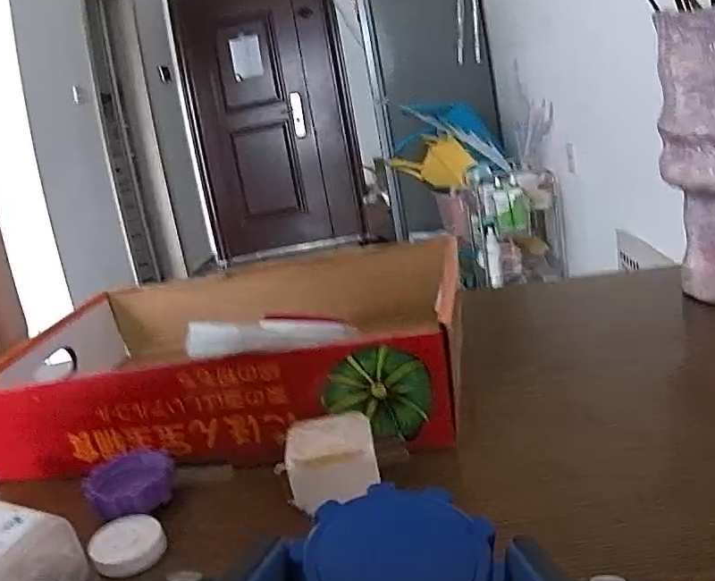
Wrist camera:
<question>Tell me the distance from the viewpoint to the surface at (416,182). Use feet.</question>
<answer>About 10.2 ft from the camera.</answer>
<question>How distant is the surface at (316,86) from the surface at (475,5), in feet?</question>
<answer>That's roughly 6.6 ft.</answer>
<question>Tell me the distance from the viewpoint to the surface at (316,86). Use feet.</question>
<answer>The camera is 15.4 ft from the surface at (316,86).</answer>
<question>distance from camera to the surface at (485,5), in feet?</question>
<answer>Estimated at 9.2 ft.</answer>
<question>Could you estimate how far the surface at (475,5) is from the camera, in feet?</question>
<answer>Depth: 9.4 ft.</answer>
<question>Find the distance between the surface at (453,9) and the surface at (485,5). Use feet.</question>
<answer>Best guess: 0.5 ft.</answer>
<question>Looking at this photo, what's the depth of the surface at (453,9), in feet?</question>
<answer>9.5 ft, roughly.</answer>
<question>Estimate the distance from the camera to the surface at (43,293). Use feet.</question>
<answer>Its depth is about 9.2 ft.</answer>
